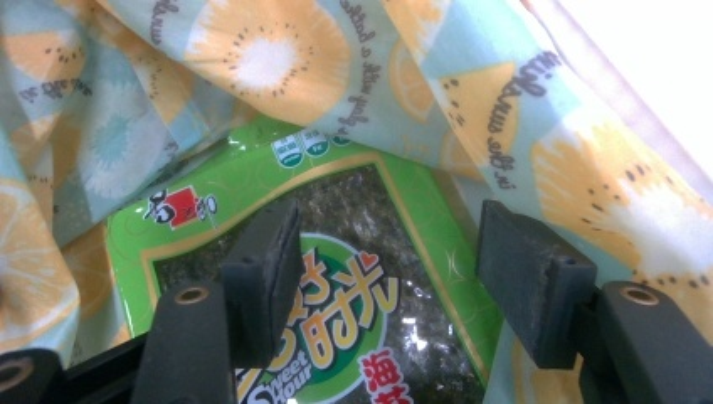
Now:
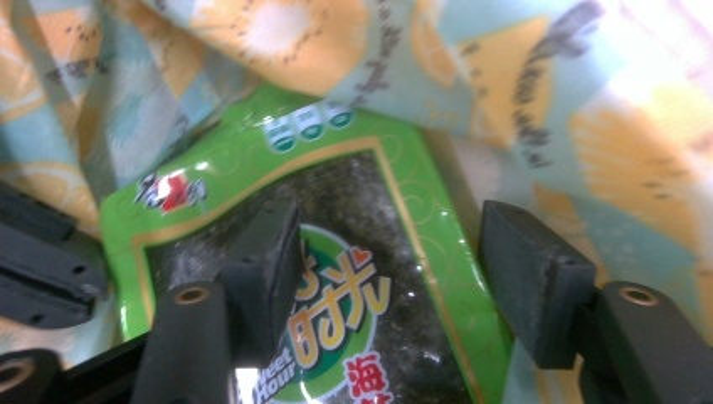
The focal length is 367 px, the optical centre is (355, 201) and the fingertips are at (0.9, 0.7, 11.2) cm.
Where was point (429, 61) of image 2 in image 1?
[405, 97]
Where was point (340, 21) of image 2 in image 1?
[325, 57]
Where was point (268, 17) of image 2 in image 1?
[257, 53]
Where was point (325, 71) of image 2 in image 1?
[311, 104]
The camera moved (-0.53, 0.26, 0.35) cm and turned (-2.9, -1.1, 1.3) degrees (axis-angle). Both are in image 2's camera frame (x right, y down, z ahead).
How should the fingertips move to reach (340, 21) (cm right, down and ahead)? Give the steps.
In image 1: (325, 57)
Lens distortion: small
With the camera's turn undone = (325, 57) rotated by (2.9, 1.1, -1.3) degrees = (328, 36)
Parallax in y = 36 - 21 = 15 px
Pixels from centre = 36 - 201 = -165 px
Depth = (focal length · move down - pixels from centre · move ahead) / parallax = (367 · 0.26 - (-165) · 0.35) / 15 = (95.42 - (-57.75)) / 15 = 153.17 / 15 = 10.2 cm
Right of the camera = (x - centre x) · depth / focal length = (340 - 355) · 10.2 / 367 = -0.4 cm
Down from the camera = (y - centre y) · depth / focal length = (21 - 201) · 10.2 / 367 = -5.0 cm
Offset = (right, down, depth) - fingertips = (-0.4, -5.0, 10.2) - (0.9, 0.7, 11.2) = (-1.3, -5.7, -1.0) cm
Would closing now pinch that exact spot? no
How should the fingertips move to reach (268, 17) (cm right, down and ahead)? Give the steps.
In image 1: (257, 53)
Lens distortion: small
With the camera's turn undone = (257, 53) rotated by (2.9, 1.1, -1.3) degrees = (259, 34)
Parallax in y = 34 - 17 = 17 px
Pixels from centre = 34 - 201 = -167 px
Depth = (focal length · move down - pixels from centre · move ahead) / parallax = (367 · 0.26 - (-167) · 0.35) / 17 = (95.42 - (-58.45)) / 17 = 153.87 / 17 = 9.1 cm
Right of the camera = (x - centre x) · depth / focal length = (268 - 355) · 9.1 / 367 = -2.2 cm
Down from the camera = (y - centre y) · depth / focal length = (17 - 201) · 9.1 / 367 = -4.6 cm
Offset = (right, down, depth) - fingertips = (-2.2, -4.6, 9.1) - (0.9, 0.7, 11.2) = (-3.1, -5.3, -2.1) cm
Would closing now pinch that exact spot? no
